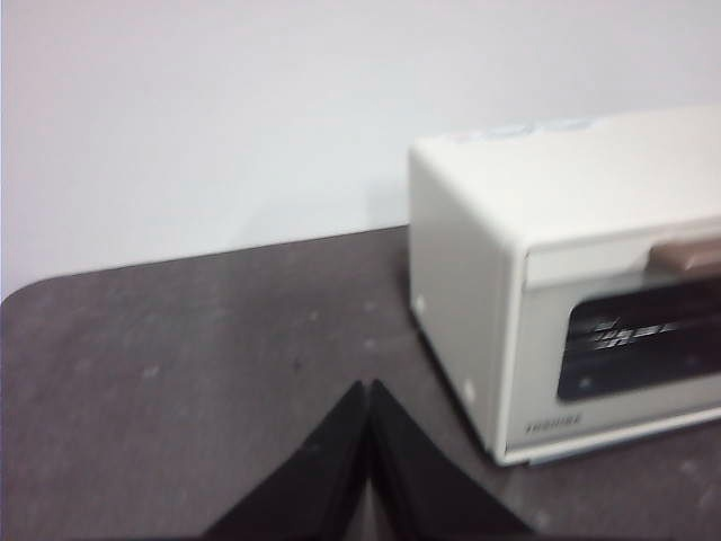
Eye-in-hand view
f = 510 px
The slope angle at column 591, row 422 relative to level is 90°.
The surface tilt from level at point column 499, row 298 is 89°.
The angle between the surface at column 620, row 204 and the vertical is 89°.
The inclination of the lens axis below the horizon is 30°.
